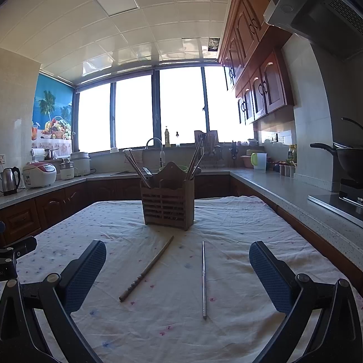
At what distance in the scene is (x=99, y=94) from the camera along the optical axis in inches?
86.73

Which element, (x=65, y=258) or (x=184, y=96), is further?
(x=184, y=96)

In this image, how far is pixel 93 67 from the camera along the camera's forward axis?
1799mm

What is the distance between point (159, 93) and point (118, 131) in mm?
793

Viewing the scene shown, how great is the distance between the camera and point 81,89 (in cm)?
215.4

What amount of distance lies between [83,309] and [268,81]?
4.903ft

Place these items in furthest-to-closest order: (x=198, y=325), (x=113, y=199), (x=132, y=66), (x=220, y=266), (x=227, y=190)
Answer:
(x=132, y=66) > (x=113, y=199) > (x=227, y=190) > (x=220, y=266) > (x=198, y=325)

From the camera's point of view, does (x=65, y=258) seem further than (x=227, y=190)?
No

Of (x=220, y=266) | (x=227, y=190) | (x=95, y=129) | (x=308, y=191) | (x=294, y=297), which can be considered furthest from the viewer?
(x=95, y=129)

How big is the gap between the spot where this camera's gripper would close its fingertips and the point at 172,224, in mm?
363

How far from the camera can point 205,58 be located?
191.7cm

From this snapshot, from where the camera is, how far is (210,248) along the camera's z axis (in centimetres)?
35.8

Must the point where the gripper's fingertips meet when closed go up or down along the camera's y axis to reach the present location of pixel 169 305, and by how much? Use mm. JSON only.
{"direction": "down", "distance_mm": 131}

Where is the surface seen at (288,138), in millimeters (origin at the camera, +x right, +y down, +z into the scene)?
(961, -399, 1294)

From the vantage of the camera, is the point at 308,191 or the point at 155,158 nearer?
the point at 308,191

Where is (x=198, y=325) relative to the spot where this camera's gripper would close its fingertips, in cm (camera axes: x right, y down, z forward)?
(2.5, 13.5, 3.1)

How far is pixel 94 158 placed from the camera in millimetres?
2178

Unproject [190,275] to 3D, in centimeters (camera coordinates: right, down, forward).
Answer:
(1.7, 16.3, 26.8)

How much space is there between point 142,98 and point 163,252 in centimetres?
232.5

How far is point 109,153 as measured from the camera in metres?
2.16

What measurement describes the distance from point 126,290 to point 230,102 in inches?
92.38

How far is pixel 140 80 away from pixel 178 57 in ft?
2.12

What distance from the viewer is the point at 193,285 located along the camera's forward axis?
24.1 cm

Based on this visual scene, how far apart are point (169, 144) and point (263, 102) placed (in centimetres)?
122.1

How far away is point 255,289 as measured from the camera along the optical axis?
21.2cm

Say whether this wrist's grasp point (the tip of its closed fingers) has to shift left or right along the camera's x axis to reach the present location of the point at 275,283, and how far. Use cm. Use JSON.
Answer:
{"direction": "right", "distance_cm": 5.1}

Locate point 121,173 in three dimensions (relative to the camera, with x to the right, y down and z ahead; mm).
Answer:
(-640, -87, 1760)
